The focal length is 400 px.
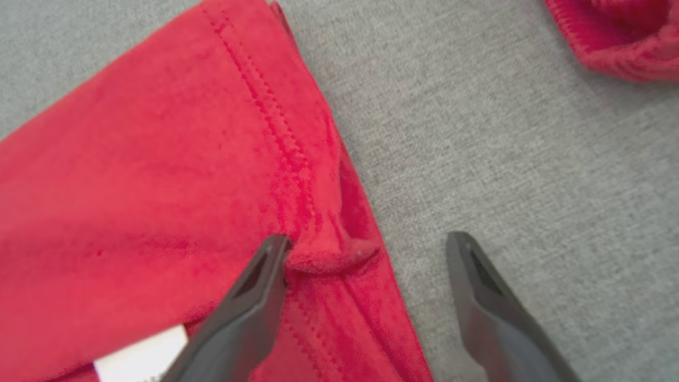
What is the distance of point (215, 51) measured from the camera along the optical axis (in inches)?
4.94

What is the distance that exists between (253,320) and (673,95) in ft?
0.385

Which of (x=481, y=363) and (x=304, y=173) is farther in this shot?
(x=304, y=173)

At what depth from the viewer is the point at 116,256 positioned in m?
0.116

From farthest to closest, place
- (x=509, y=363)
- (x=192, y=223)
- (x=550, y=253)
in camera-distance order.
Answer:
(x=192, y=223) > (x=550, y=253) > (x=509, y=363)

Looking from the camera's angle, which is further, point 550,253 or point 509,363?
point 550,253

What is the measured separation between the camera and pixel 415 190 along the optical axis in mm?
106

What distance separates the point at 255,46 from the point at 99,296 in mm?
87

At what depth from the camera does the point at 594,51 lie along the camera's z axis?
0.316 ft

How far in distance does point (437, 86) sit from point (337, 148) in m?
0.036

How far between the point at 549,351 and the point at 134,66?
139 mm

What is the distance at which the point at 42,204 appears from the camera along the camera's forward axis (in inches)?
4.94

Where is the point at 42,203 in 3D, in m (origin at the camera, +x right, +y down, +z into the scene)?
(-0.094, 0.004, 0.125)

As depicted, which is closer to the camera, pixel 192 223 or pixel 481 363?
pixel 481 363

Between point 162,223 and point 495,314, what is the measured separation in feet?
0.298

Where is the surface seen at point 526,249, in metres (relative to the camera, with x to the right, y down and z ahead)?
(0.045, 0.014, 0.093)

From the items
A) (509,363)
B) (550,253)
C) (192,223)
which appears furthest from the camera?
(192,223)

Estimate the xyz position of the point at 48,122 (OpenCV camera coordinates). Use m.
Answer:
(-0.101, -0.024, 0.139)

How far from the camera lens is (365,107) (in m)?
0.119

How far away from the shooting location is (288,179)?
0.110 m

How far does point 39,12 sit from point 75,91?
0.093 m

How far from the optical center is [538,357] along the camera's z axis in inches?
2.57

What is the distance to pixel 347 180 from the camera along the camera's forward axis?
0.108 metres
